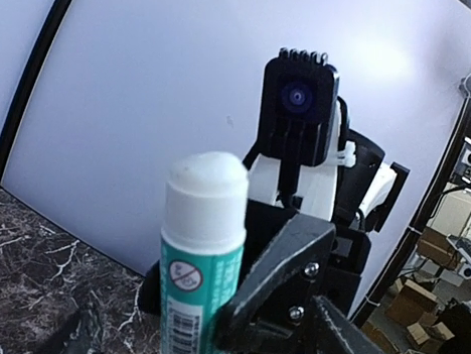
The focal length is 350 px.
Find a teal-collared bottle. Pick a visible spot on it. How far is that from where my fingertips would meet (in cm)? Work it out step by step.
Where the fingertips would meet: at (205, 318), depth ≈ 9.2 cm
Teal-collared bottle: at (203, 229), depth ≈ 8.0 cm
Forward = object depth - fingertip depth = 8.0 - 9.2 = -1.2 cm
Right of the fingertips ≈ -0.1 cm
Down from the fingertips ≈ -3.2 cm
Distance = √(forward² + right² + down²) = √((-1.2)² + (-0.1)² + (-3.2)²) = 3.4 cm
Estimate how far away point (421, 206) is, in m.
0.688
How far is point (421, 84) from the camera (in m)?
0.673
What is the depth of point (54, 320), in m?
0.467
